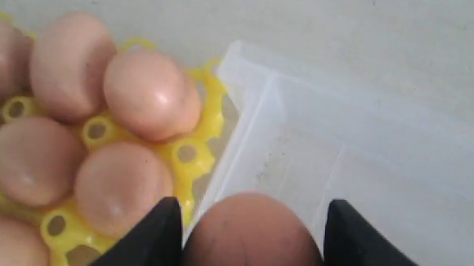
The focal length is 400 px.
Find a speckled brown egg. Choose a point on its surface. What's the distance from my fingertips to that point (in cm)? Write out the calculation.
Where the fingertips would meet: pixel (256, 226), depth ≈ 12.0 cm
Speckled brown egg: pixel (123, 178), depth ≈ 16.5 cm
Ahead = object depth − fingertip depth = 16.5 − 12.0 = 4.5 cm
Right of the fingertips ≈ -5.4 cm
Down from the fingertips ≈ -0.8 cm
Straight-line distance = √(ahead² + right² + down²) = √(4.5² + (-5.4)² + (-0.8)²) = 7.1 cm
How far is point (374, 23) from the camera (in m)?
0.253
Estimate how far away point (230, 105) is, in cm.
22.0
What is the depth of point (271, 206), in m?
0.108
